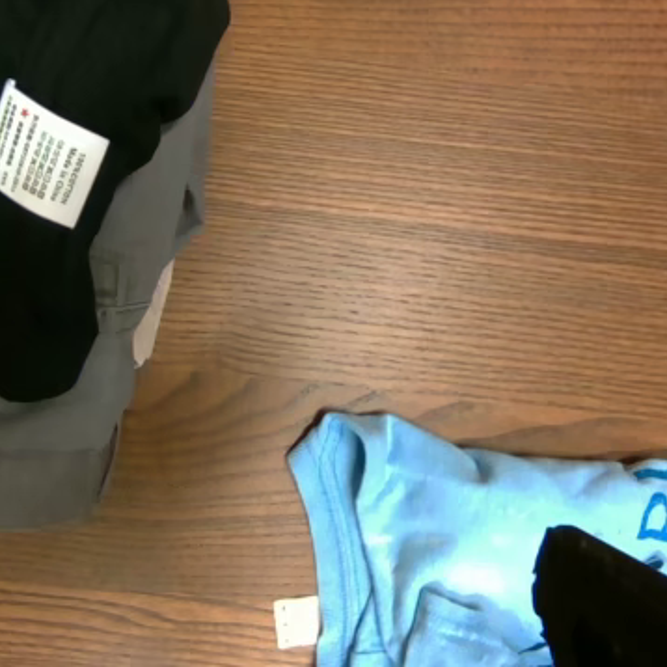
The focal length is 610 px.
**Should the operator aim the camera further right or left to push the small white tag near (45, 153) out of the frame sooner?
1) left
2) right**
2

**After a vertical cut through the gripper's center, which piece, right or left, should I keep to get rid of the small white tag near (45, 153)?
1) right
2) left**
1

